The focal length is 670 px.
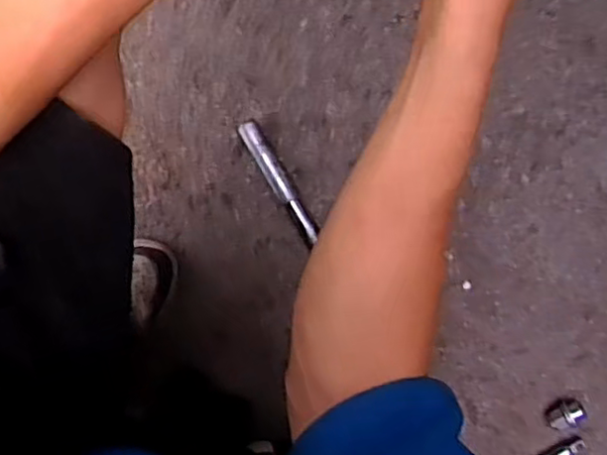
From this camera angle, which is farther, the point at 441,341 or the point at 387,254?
the point at 441,341

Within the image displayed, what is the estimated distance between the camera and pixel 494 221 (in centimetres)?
69.6

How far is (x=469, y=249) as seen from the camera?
2.302ft

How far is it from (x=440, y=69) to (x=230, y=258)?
0.41 m

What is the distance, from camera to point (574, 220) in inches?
27.30

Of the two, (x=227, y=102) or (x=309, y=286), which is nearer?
(x=309, y=286)

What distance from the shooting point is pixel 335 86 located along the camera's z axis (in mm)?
689

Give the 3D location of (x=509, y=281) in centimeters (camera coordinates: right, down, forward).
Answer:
(21.4, 5.6, 70.3)

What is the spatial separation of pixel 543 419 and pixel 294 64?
1.485 feet

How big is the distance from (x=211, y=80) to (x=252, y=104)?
0.05 m

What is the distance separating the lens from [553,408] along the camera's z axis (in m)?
0.71

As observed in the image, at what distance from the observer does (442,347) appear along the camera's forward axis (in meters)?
0.71

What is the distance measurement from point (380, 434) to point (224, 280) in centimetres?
35.7

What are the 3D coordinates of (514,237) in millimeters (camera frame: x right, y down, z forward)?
(218, 11, 698)

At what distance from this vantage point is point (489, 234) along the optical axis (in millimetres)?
699

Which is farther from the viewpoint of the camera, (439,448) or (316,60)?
(316,60)

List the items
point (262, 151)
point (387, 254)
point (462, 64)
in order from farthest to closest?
point (262, 151) → point (387, 254) → point (462, 64)

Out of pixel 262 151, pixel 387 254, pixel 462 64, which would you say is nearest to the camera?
pixel 462 64

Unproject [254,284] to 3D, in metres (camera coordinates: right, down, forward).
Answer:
(-0.052, 0.061, 0.703)

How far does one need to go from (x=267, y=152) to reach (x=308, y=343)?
31.8 centimetres

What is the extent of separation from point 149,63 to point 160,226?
0.17 metres

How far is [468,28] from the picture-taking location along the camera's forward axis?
0.32 metres

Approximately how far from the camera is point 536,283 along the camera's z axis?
0.70 metres
